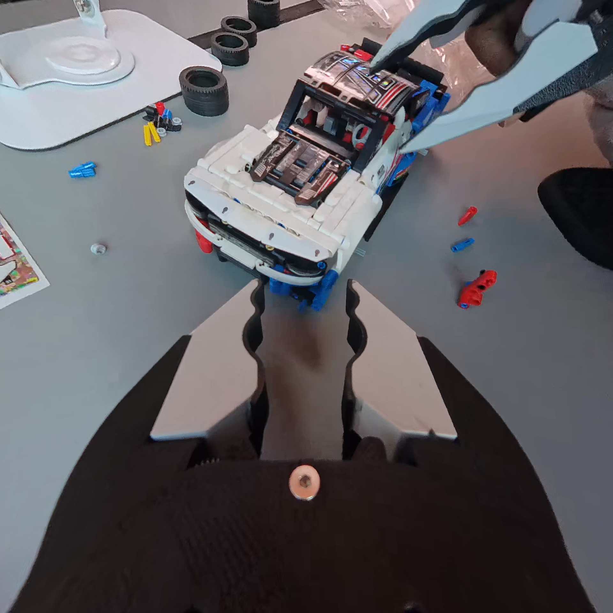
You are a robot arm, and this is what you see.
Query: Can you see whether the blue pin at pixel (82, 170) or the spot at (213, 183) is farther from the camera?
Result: The blue pin at pixel (82, 170), by depth.
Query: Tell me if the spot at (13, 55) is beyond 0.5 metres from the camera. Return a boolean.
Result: False
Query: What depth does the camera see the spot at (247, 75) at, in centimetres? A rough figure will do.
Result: That's 29 centimetres.
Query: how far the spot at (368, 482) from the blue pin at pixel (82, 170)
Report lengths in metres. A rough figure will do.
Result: Roughly 0.27 metres.
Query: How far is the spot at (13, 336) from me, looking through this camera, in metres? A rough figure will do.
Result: Estimated at 0.15 metres.
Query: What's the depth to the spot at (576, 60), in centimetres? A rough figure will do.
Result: 14 centimetres.
